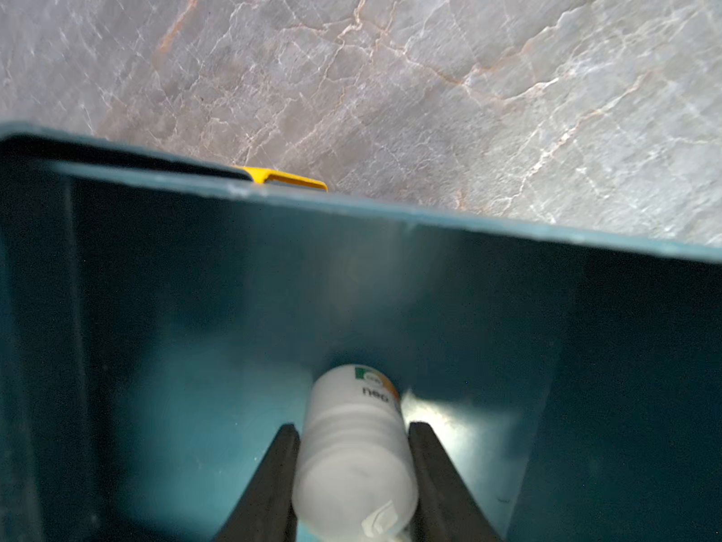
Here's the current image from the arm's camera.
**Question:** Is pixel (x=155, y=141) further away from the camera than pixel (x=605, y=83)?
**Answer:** Yes

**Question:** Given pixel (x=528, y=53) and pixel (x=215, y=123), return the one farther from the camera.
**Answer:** Pixel (x=215, y=123)

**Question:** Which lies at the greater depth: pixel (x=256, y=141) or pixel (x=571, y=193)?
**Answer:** Pixel (x=256, y=141)

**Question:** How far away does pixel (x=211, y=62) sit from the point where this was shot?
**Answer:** 185 mm

